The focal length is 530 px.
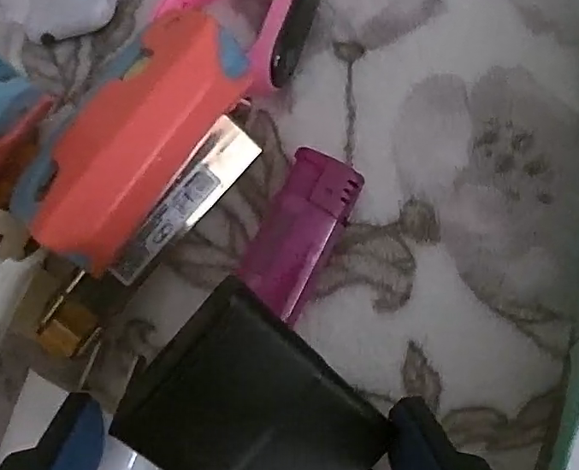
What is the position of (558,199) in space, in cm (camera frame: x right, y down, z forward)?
(7.7, -1.1, 13.7)

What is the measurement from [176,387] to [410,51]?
0.397ft

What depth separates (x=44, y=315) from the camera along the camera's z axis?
5.18 inches

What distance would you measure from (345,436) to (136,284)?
0.232ft

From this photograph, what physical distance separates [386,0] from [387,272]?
0.09 meters

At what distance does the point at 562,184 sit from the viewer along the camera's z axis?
138 millimetres

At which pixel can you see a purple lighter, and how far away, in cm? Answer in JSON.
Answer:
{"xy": [304, 226], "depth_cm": 13.8}

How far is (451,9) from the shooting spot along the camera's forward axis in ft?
0.51

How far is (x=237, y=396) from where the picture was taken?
10.1 centimetres

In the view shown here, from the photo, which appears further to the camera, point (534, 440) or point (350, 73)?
point (350, 73)

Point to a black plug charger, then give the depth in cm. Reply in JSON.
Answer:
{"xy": [257, 431], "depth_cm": 10.2}

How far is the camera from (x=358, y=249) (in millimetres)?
144

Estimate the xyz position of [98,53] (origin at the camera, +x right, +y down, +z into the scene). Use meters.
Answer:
(-0.069, -0.069, 0.178)

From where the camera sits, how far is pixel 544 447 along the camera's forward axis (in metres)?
0.12

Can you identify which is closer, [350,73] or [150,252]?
[150,252]

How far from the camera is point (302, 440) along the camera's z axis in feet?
0.34

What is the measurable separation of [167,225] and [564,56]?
0.13m

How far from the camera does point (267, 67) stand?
145 millimetres
